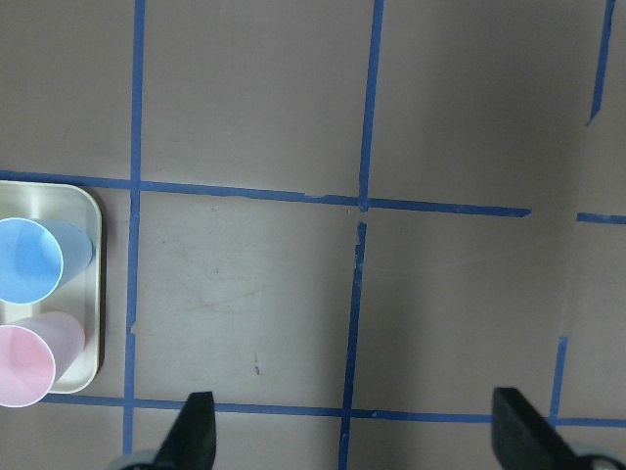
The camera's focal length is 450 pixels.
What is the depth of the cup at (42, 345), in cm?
43.9
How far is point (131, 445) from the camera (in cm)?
50.9
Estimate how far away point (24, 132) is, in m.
0.464
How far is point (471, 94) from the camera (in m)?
0.480
